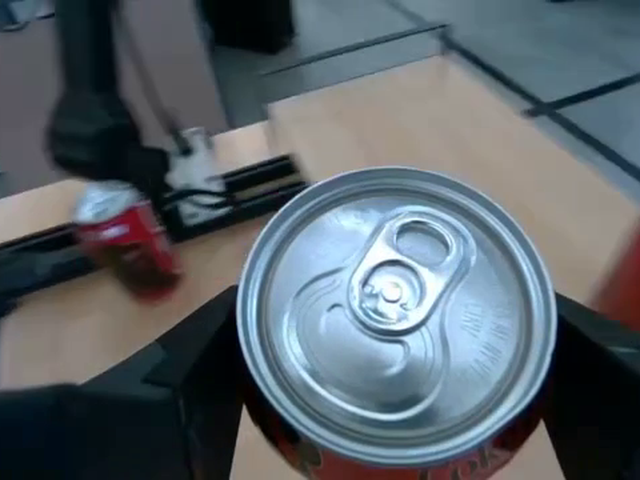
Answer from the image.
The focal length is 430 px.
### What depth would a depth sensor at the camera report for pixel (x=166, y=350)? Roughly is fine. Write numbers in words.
seven centimetres

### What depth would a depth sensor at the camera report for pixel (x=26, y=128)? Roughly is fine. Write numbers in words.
one hundred seventy centimetres

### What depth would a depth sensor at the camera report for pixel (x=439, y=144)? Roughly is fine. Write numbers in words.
thirty-six centimetres

